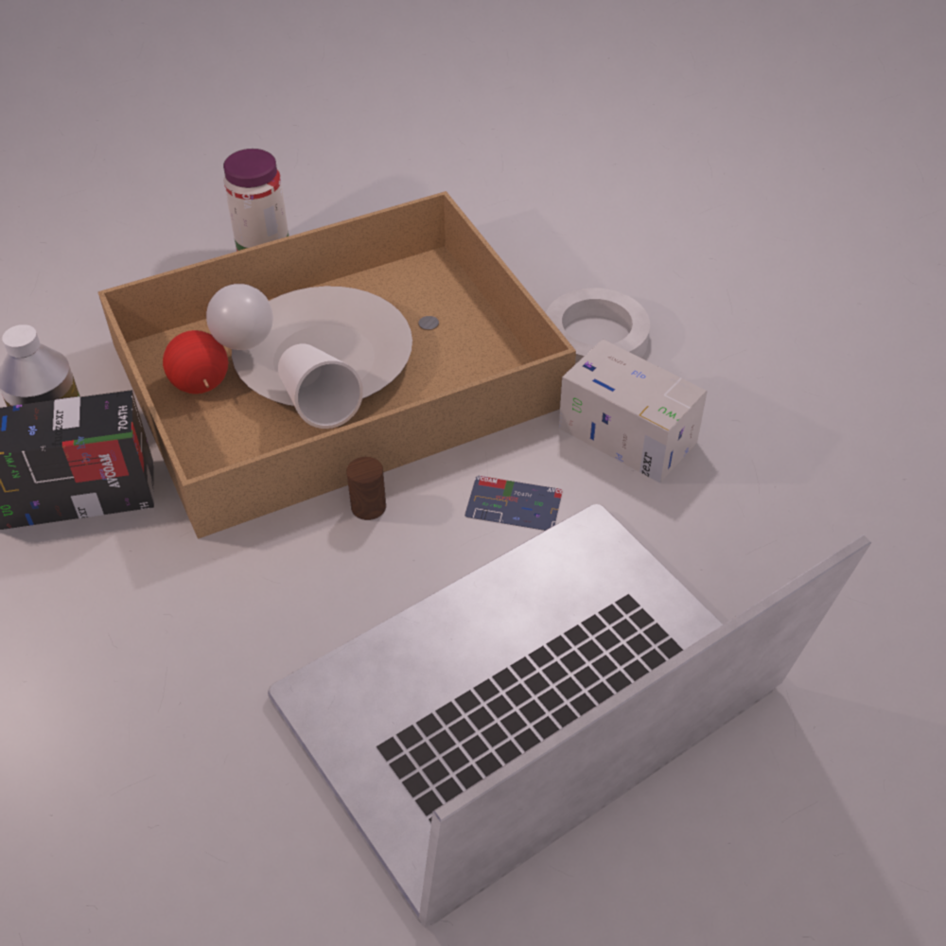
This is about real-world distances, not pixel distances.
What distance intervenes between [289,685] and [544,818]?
0.873 feet

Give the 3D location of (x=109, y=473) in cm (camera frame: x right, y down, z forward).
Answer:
(-33.4, 0.0, 110.6)

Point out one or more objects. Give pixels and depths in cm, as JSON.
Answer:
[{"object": "coin", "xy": [429, 323], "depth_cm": 132.1}, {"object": "jar", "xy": [254, 198], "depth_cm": 129.3}]

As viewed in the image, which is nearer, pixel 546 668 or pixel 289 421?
pixel 546 668

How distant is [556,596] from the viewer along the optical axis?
3.495 ft

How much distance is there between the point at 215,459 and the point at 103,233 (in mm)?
415

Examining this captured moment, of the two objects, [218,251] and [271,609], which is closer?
[271,609]

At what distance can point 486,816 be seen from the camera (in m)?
0.747

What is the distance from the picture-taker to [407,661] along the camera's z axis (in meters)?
1.020

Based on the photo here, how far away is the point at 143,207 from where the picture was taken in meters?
1.474

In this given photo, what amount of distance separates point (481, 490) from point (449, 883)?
43.4 centimetres

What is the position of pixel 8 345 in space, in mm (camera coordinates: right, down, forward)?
(-418, -115, 1086)

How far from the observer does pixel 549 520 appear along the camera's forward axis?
3.733 feet

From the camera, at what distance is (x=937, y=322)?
132.7 cm

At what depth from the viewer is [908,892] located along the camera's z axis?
35.32 inches

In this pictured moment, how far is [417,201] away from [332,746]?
2.143ft

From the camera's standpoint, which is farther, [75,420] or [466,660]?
[75,420]

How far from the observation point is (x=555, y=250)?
141.5 centimetres
